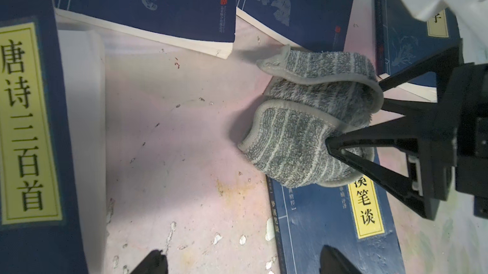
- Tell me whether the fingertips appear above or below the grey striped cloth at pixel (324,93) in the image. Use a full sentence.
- In the image, the fingertips are below the grey striped cloth at pixel (324,93).
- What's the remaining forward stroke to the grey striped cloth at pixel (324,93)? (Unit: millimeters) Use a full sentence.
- Looking down the gripper's axis, the fingertips are behind the grey striped cloth at pixel (324,93) by 103 mm.
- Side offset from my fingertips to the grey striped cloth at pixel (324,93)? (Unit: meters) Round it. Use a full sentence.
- The side-to-side move that centers the gripper on the grey striped cloth at pixel (324,93) is 0.07 m right.
